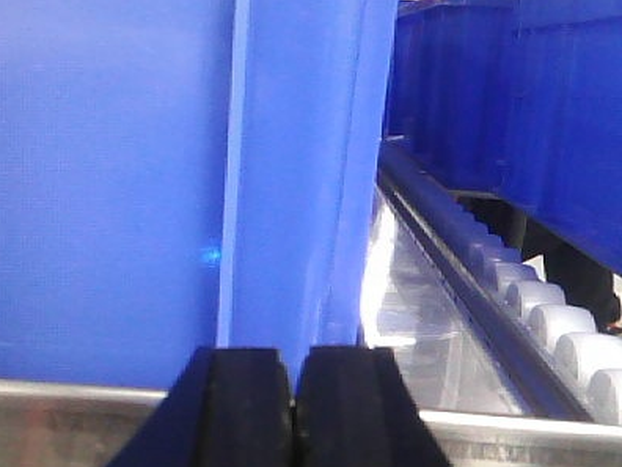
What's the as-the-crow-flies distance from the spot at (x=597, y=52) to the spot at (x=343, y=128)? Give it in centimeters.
29.8 centimetres
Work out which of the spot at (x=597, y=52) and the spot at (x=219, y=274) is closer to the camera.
the spot at (x=219, y=274)
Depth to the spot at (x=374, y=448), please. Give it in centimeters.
8.7 centimetres
